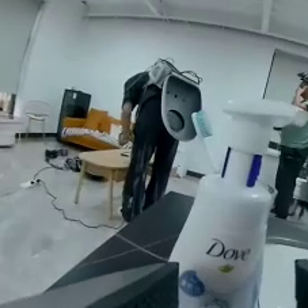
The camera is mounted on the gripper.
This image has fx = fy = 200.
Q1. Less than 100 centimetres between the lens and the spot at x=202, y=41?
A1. Nope.

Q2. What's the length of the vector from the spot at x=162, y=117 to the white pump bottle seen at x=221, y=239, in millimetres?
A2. Roughly 1295 millimetres.

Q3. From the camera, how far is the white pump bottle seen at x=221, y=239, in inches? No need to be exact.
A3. Roughly 4 inches.

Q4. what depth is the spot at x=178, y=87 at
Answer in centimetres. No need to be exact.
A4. Roughly 141 centimetres.

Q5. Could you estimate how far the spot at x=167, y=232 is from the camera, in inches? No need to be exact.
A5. Roughly 11 inches.

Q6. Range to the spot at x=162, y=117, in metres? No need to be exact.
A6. Roughly 1.36 metres.

